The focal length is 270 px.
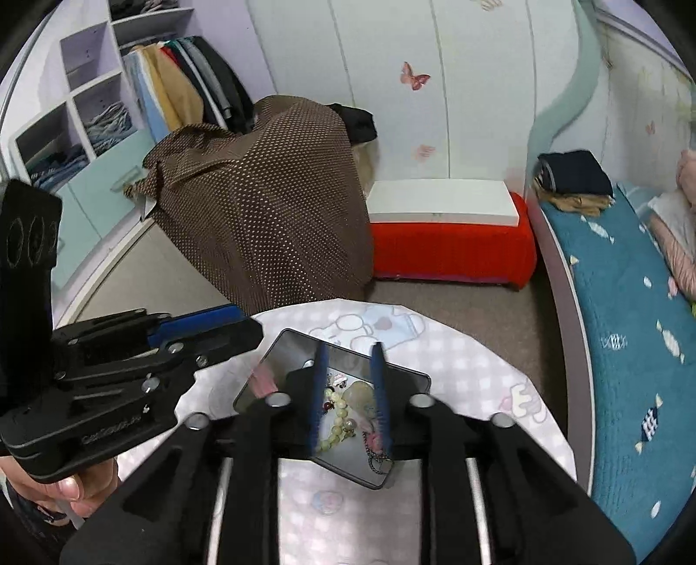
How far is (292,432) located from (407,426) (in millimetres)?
33

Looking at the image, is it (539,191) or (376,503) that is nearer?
(376,503)

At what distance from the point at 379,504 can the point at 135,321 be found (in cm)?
23.3

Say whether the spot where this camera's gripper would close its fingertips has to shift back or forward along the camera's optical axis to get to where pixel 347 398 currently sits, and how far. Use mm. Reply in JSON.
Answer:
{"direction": "forward", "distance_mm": 119}

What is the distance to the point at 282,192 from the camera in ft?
1.99

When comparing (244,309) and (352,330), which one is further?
(244,309)

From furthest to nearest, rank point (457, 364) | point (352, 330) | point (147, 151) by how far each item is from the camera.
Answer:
1. point (147, 151)
2. point (352, 330)
3. point (457, 364)

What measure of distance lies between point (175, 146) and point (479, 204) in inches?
45.23

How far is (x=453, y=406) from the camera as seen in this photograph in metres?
0.22

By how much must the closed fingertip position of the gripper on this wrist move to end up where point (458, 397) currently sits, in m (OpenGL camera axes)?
(0.106, -0.073, -0.097)

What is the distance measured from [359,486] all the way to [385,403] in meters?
0.18

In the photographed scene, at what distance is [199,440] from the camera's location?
0.05m

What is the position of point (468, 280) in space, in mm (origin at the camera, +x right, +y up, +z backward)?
(528, 14, -1092)

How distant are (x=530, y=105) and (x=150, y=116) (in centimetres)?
145.3

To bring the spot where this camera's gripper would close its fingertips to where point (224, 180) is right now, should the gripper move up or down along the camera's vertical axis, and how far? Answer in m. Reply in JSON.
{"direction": "up", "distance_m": 0.272}

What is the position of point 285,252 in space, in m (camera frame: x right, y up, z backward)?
(-0.150, 0.075, -0.633)

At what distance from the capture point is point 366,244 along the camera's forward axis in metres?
1.02

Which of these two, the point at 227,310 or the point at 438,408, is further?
the point at 227,310

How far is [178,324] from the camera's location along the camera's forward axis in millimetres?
127

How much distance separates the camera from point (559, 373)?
0.75 metres

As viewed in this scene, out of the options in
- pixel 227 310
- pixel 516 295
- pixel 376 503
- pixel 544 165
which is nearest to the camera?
pixel 227 310

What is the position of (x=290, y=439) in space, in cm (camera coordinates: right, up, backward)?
(-1.5, -4.2, -6.2)

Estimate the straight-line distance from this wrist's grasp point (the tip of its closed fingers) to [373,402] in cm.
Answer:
13.9

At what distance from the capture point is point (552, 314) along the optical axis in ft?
3.05

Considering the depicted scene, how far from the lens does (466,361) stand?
249 mm

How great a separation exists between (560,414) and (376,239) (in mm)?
1012

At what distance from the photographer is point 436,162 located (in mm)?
1093
